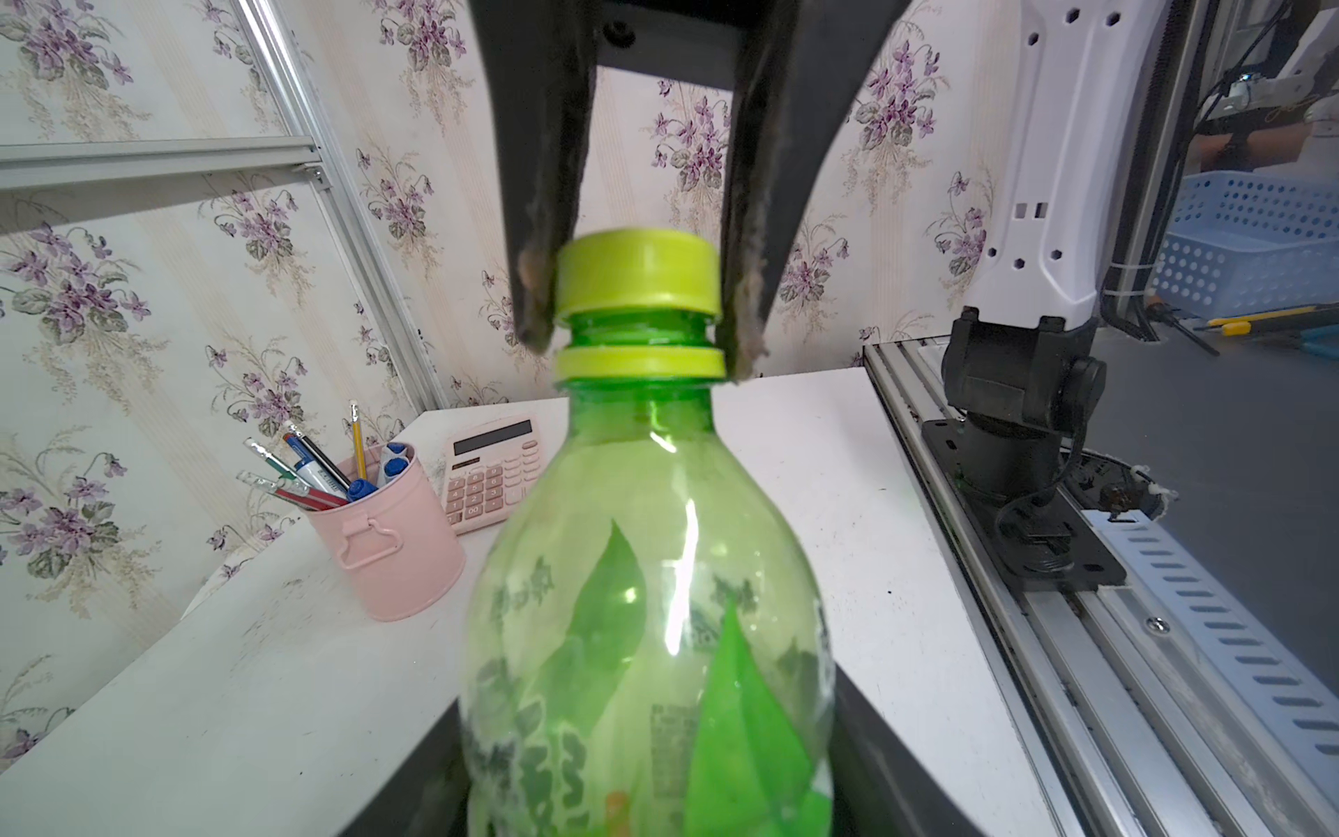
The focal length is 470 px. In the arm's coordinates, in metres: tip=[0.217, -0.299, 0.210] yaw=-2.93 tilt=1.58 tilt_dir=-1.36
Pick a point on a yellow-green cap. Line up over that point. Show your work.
Yellow-green cap: at (638, 276)
Where the gripper would land: (662, 678)
Error right in the image ≈ 0.011 m (measured in the arm's xy plane; from this camera angle, the point appears left of the landing spot)
Error up in the image ≈ 0.010 m
Image right, in the arm's axes = (cos(yaw), sin(yaw)) = (cos(-2.93), sin(-2.93)) = (-0.978, -0.210)
Image up, in the arm's axes = (-sin(yaw), cos(yaw)) = (0.210, -0.978)
Move = error right × image right + error up × image up = 0.011 × (-0.978, -0.210) + 0.010 × (0.210, -0.978) = (-0.009, -0.012) m
Target = tip + move = (0.217, -0.299) + (-0.009, -0.012) = (0.208, -0.311) m
Length of the move = √((-0.009)² + (-0.012)²) = 0.015 m
Lined up before the move (within 0.02 m)? 0.015 < 0.02, so yes
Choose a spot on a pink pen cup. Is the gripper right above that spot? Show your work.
Pink pen cup: at (390, 536)
Where the gripper would land: (662, 678)
Error right in the image ≈ -0.244 m
Error up in the image ≈ 0.235 m
Image right, in the arm's axes = (cos(yaw), sin(yaw)) = (cos(-2.93), sin(-2.93)) = (-0.978, -0.210)
Image up, in the arm's axes = (-sin(yaw), cos(yaw)) = (0.210, -0.978)
Move = error right × image right + error up × image up = -0.244 × (-0.978, -0.210) + 0.235 × (0.210, -0.978) = (0.288, -0.179) m
Target = tip + move = (0.217, -0.299) + (0.288, -0.179) = (0.505, -0.478) m
Length of the move = √(0.288² + (-0.179)²) = 0.339 m
Lined up (within 0.02 m)? 0.339 ≥ 0.02, so no
